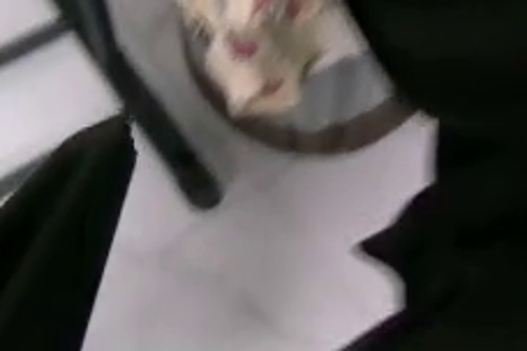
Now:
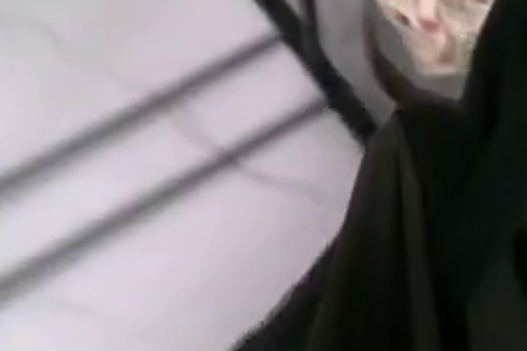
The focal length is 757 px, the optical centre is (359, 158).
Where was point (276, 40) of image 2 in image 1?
[60, 30]
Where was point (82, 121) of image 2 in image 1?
out of view
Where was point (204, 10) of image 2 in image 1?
out of view
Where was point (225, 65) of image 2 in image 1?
out of view
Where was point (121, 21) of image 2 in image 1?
out of view
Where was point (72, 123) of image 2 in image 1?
out of view
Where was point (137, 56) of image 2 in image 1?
out of view
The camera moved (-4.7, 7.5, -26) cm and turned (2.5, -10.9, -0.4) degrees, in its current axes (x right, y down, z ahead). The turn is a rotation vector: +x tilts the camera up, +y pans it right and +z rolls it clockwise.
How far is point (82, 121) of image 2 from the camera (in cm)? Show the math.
In image 1: out of view, so can't triangulate
Depth ≈ 114.5 cm
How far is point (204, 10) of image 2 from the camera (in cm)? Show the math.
In image 1: out of view, so can't triangulate
Depth ≈ 124.1 cm
